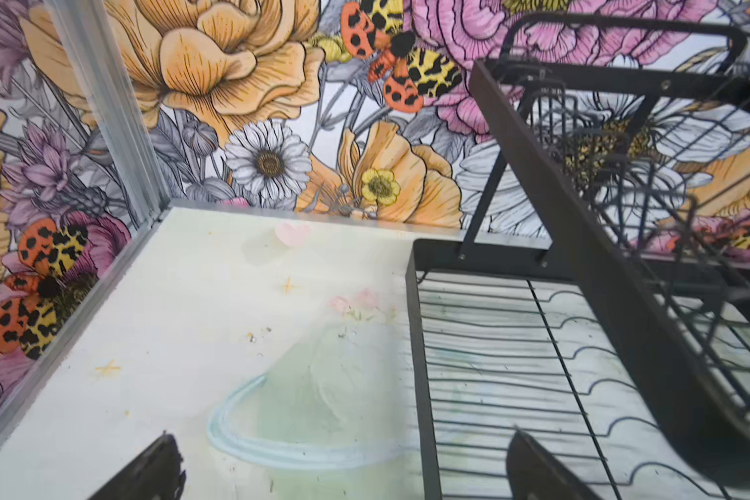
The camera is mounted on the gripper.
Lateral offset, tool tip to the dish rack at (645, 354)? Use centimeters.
8.2 centimeters right
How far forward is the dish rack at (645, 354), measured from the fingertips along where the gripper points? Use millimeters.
8 millimeters
